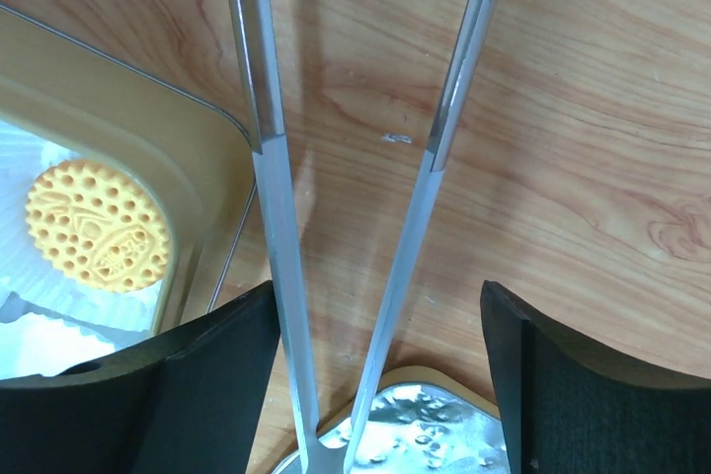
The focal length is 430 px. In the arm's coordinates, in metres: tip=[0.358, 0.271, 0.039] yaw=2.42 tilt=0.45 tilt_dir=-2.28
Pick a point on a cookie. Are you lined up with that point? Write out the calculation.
Cookie: pixel (95, 219)
Where the gripper would land: (383, 267)
Offset right in the image ≈ -0.093 m
Offset up in the image ≈ 0.027 m
Image right, in the arm's axes = (cos(yaw), sin(yaw)) = (cos(2.42), sin(2.42)) = (-0.751, 0.661)
Image up, in the arm's axes = (-sin(yaw), cos(yaw)) = (-0.661, -0.751)
Move = offset right × image right + offset up × image up = -0.093 × (-0.751, 0.661) + 0.027 × (-0.661, -0.751) = (0.052, -0.082) m
Target = tip + move = (0.358, 0.271) + (0.052, -0.082) = (0.410, 0.189) m
Length of the move = √(0.052² + (-0.082)²) = 0.097 m
Lined up (within 0.02 m)? 0.097 ≥ 0.02, so no
